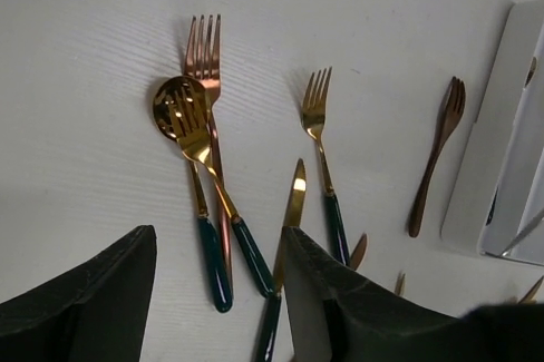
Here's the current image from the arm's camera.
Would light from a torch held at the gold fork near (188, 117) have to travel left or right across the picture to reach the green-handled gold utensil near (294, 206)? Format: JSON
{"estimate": "right"}

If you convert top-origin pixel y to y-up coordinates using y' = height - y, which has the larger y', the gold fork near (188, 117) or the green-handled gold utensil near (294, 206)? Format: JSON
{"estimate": "the gold fork"}

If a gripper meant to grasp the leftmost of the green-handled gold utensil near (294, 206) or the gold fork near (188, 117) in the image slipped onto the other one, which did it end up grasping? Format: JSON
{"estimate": "the green-handled gold utensil"}

